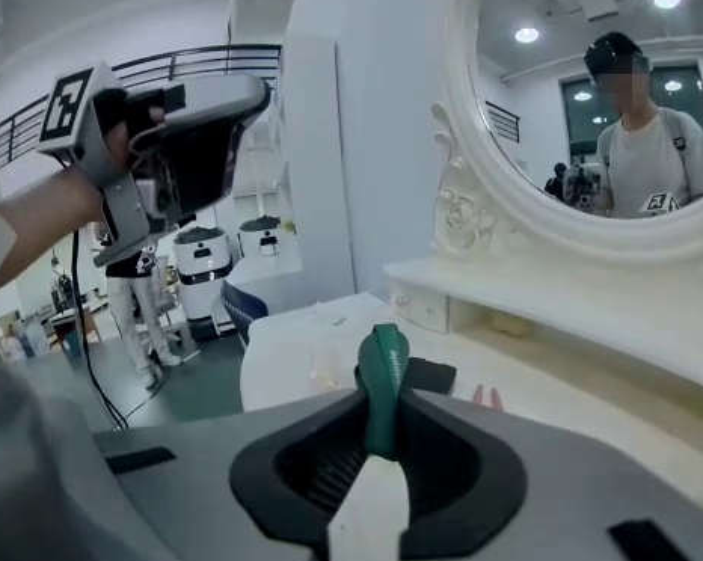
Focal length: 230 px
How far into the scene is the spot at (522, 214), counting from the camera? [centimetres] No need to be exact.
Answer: Roughly 26 cm from the viewpoint.
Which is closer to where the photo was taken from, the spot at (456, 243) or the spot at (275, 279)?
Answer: The spot at (456, 243) is closest.
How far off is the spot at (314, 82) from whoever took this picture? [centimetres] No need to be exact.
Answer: 83 cm, roughly.
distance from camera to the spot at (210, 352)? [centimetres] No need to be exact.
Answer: Approximately 187 cm.
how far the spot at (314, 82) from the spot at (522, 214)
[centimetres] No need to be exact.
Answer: Just about 105 cm.
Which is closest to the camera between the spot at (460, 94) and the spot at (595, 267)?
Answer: The spot at (595, 267) is closer.
